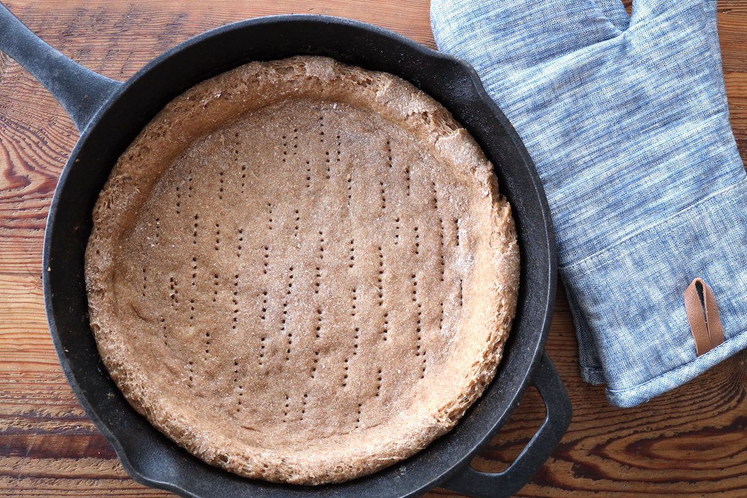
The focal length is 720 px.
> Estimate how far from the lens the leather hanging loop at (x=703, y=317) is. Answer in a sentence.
I'd say 16.4 in.
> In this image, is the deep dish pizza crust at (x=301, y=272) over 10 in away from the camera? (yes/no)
yes
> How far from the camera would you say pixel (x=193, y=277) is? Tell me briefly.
About 16.7 in.
